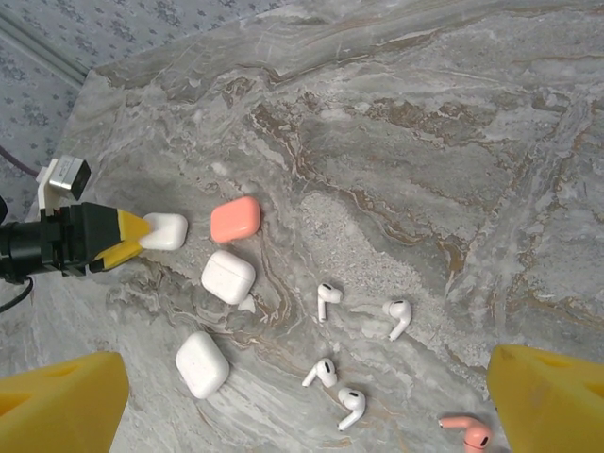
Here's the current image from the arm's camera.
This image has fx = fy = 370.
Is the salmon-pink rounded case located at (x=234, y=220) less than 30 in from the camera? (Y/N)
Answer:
Y.
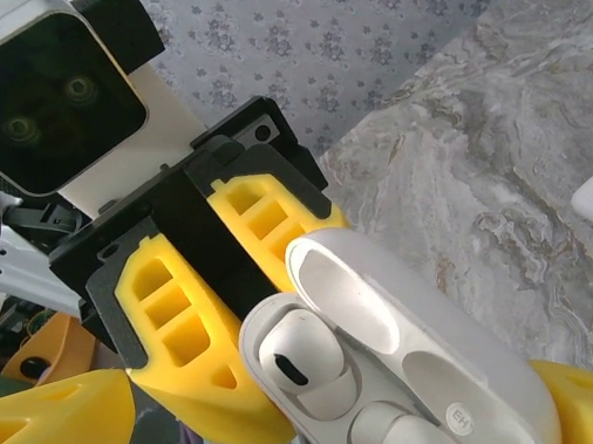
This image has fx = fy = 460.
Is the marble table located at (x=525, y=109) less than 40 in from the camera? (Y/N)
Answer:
Y.
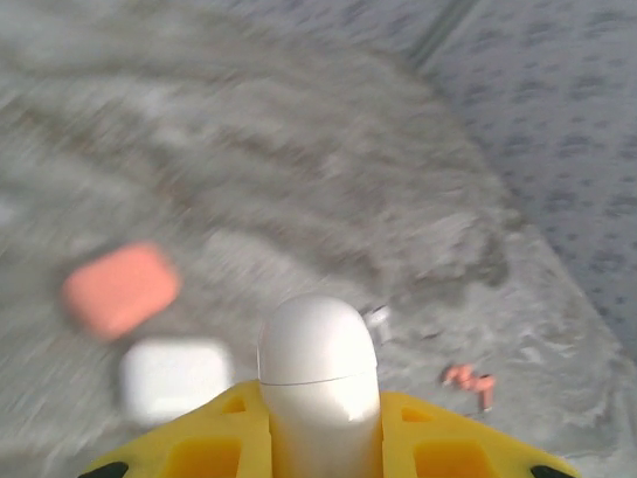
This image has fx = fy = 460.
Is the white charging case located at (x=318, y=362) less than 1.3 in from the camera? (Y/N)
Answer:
N.
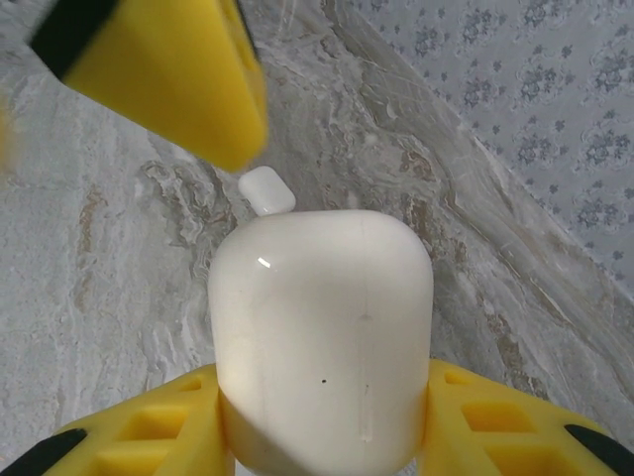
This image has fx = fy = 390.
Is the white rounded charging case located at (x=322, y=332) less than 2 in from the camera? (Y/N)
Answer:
N.
